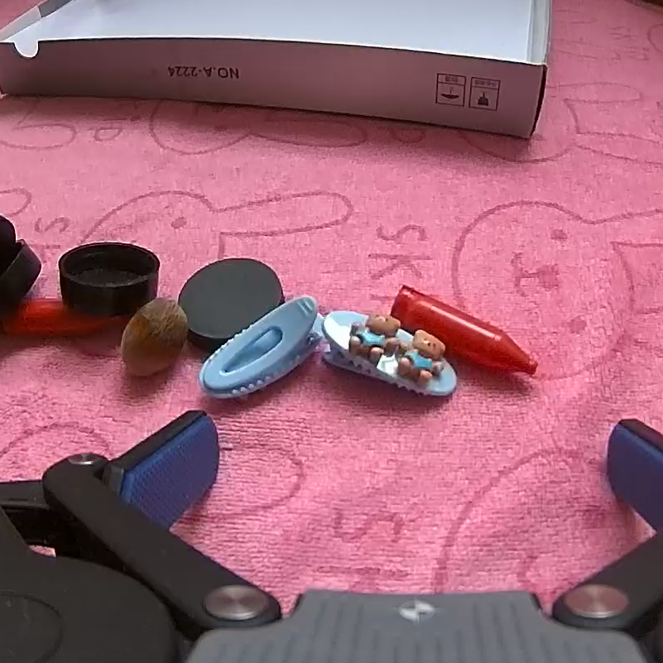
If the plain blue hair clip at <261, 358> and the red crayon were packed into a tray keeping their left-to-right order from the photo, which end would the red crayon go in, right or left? Right.
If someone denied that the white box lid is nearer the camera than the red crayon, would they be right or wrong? Right.
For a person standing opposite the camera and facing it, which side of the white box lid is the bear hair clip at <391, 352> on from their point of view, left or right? Left.
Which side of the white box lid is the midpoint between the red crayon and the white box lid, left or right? Right.
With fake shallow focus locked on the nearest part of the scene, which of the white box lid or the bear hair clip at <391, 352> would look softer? The white box lid.
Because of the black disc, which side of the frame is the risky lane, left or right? Left.
